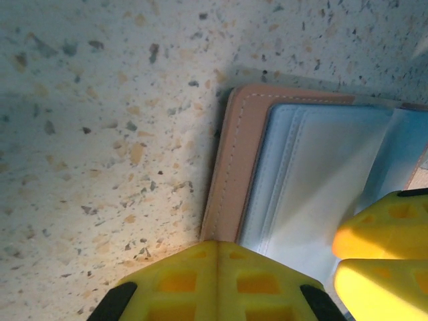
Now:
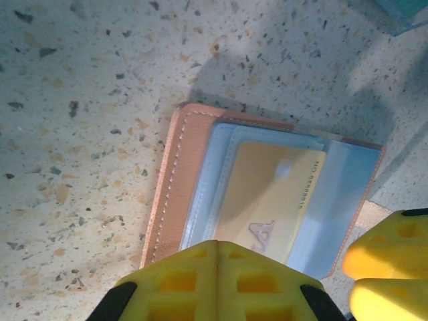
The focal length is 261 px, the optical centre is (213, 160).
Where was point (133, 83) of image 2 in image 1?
[215, 26]
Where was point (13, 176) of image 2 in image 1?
[89, 130]
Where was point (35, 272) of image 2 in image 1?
[106, 240]
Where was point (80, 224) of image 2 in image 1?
[151, 189]
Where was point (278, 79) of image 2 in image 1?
[354, 32]
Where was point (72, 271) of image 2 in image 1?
[141, 240]
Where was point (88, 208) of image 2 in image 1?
[160, 172]
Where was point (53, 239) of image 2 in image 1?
[124, 204]
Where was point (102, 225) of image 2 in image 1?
[172, 190]
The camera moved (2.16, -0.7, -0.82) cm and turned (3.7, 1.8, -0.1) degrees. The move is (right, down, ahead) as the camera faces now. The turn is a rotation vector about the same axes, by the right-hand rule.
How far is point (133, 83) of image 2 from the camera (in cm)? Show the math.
Same point in image 1: (215, 26)
Lens distortion: small
Without the rotation = (215, 26) rotated by (-3.7, -1.8, 0.1) degrees = (207, 47)
Parallax in x = 207 - 133 = 74 px
Pixels from centre = 207 - 213 = -6 px
Depth = (focal length * move right - pixels from centre * move ahead) / parallax = (261 * 2.16 - (-6) * (-0.82)) / 74 = (563.76 - 4.92) / 74 = 558.84 / 74 = 7.6 cm
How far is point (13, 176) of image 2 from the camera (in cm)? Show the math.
Same point in image 1: (89, 130)
Lens distortion: small
Without the rotation = (89, 130) rotated by (-3.7, -1.8, 0.1) degrees = (80, 146)
Parallax in x = 80 - 13 = 67 px
Pixels from centre = 80 - 213 = -133 px
Depth = (focal length * move right - pixels from centre * move ahead) / parallax = (261 * 2.16 - (-133) * (-0.82)) / 67 = (563.76 - 109.06) / 67 = 454.7 / 67 = 6.8 cm
